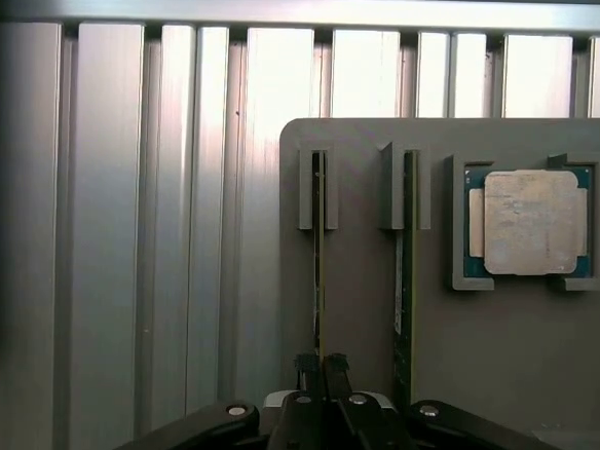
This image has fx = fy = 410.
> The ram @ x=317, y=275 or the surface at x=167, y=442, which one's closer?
the surface at x=167, y=442
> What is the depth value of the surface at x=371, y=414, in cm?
around 9.5 centimeters
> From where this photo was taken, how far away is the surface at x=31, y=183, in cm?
around 18.8 centimeters
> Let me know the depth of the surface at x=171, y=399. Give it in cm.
around 18.9 centimeters
